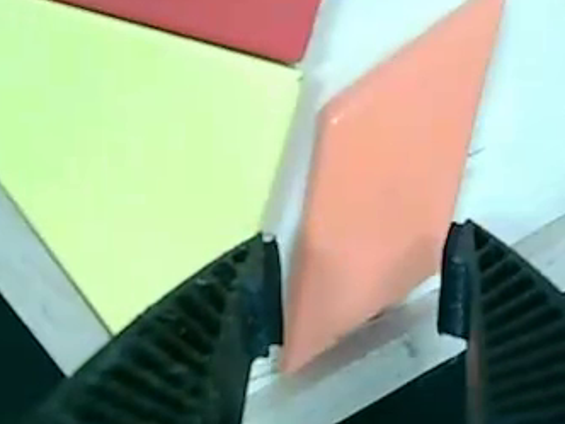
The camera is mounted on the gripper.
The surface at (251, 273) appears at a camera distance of 11.8 cm.
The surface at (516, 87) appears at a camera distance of 13.6 cm.
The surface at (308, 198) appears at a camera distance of 13.8 cm.
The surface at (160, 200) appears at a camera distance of 13.2 cm.
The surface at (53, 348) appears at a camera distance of 13.9 cm.
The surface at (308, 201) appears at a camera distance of 13.8 cm.
